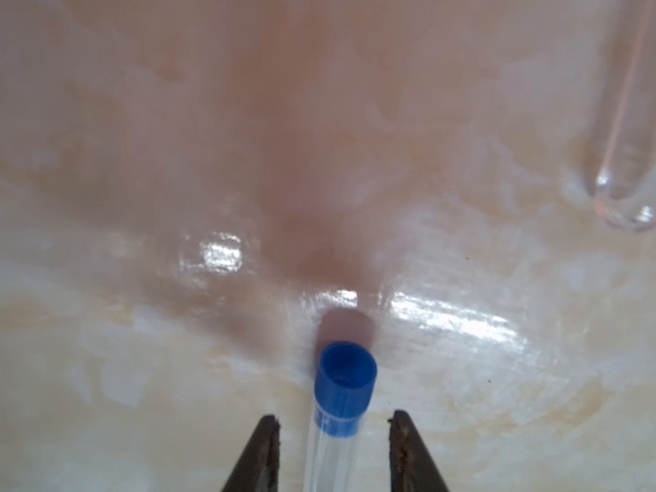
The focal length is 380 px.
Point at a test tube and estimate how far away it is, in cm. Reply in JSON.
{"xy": [347, 365], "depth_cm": 10.1}
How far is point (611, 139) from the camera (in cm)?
8.2
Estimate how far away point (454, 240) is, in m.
0.09
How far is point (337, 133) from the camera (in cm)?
8.3
